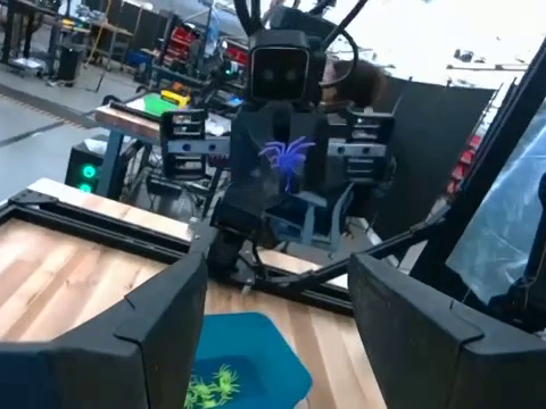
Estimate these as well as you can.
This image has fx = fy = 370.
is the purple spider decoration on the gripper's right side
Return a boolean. true
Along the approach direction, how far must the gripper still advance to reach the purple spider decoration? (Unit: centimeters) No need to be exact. 15 cm
